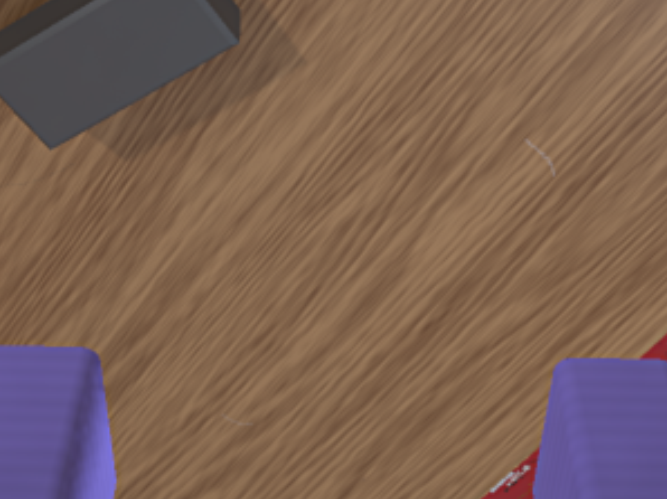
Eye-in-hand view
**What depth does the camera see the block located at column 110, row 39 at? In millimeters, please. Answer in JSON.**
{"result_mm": 275}

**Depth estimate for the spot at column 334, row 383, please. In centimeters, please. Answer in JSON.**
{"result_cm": 37.8}

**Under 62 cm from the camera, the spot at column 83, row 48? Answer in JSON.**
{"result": true}

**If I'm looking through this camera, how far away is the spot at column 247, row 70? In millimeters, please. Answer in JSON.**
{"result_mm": 303}

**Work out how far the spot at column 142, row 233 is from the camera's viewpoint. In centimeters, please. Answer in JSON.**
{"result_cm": 33.6}

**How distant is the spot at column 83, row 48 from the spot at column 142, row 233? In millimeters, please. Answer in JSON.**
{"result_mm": 73}

